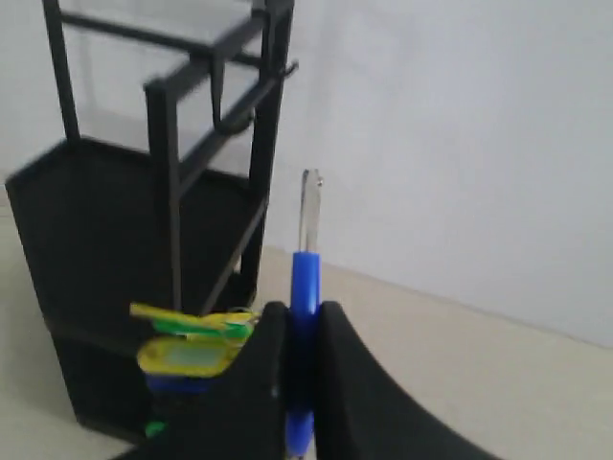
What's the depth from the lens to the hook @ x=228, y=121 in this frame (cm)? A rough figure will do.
30 cm
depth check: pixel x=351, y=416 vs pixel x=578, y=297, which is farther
pixel x=578, y=297
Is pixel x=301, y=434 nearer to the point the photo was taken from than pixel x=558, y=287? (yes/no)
yes
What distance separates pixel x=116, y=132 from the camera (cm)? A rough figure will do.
64 cm
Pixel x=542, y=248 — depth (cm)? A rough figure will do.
57 cm
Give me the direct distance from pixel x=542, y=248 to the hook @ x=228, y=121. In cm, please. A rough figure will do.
44 cm
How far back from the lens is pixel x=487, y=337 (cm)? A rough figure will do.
62 cm
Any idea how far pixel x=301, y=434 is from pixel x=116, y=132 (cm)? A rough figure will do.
62 cm
